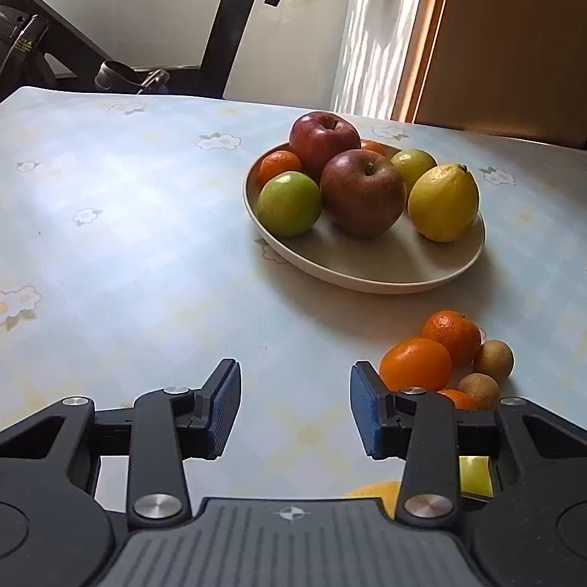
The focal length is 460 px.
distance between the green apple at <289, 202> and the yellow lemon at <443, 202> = 11.6 centimeters
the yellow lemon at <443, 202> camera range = 33.2 centimeters
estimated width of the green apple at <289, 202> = 4.8 centimeters
